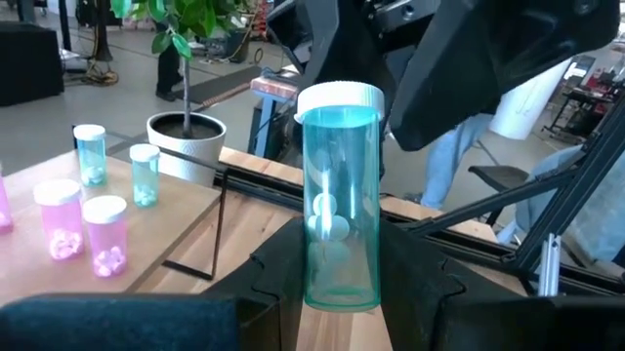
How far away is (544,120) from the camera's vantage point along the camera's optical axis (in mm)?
4804

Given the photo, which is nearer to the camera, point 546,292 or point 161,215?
point 161,215

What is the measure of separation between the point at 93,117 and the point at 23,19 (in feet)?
4.399

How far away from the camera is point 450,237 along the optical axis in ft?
2.134

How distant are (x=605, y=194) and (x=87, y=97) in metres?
4.741

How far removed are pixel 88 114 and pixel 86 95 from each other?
1.740 ft

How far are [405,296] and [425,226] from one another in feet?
1.874

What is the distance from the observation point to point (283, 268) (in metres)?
0.069

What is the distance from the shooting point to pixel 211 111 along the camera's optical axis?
10.642 feet

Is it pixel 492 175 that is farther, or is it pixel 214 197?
pixel 492 175

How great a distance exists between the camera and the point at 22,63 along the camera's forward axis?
8.306 ft

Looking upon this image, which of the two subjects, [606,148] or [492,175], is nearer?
[606,148]

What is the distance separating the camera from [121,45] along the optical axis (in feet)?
16.002

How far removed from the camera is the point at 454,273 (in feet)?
0.221

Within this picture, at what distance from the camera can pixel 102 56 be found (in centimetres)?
396.5

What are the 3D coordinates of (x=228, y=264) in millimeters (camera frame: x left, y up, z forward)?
(131, -132, 480)

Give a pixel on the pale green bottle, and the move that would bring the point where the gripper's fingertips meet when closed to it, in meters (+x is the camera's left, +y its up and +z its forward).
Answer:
(338, 201), offset (0.003, 0.012, -0.017)

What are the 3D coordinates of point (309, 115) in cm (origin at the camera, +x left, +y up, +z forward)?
(0.2, 1.9, 9.7)
